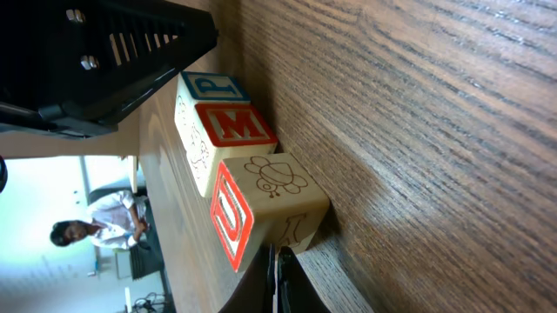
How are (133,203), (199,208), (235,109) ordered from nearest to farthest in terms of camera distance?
1. (235,109)
2. (199,208)
3. (133,203)

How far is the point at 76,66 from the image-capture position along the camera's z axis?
0.119 meters

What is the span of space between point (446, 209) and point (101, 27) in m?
0.160

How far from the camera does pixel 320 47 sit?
9.6cm

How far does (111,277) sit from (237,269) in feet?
10.480

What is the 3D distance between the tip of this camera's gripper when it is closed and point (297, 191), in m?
0.024

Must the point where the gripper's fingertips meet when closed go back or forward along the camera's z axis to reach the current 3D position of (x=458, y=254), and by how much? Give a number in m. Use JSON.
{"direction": "back", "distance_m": 0.032}

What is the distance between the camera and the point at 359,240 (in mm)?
88

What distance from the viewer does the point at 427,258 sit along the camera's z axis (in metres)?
0.069

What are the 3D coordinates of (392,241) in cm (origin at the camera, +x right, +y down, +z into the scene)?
(3.2, 2.4, 7.8)

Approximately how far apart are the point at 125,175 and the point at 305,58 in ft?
8.106

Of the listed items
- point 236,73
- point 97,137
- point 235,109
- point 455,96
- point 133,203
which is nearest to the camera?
point 455,96

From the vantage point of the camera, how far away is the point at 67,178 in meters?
2.258

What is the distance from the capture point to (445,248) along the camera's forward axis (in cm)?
6.6

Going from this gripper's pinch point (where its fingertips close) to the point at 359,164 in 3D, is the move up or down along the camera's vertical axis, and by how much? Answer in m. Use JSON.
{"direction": "up", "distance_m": 0.032}

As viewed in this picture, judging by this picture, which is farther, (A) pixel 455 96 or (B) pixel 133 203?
(B) pixel 133 203

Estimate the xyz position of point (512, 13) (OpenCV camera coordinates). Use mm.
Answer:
(44, -26, 52)

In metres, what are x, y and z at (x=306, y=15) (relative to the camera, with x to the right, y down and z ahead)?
(0.011, -0.050, 0.101)

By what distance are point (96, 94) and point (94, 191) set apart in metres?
2.521

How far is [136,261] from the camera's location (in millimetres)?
2256

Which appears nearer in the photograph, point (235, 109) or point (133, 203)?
point (235, 109)

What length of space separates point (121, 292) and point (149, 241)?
100.9 centimetres

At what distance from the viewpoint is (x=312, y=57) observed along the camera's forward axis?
10.0 centimetres

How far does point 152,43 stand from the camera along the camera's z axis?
143mm

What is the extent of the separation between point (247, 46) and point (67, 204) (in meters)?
2.820

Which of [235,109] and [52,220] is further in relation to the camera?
[52,220]

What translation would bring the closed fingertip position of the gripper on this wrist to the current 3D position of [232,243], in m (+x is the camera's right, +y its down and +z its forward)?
(-0.015, -0.004, 0.004)
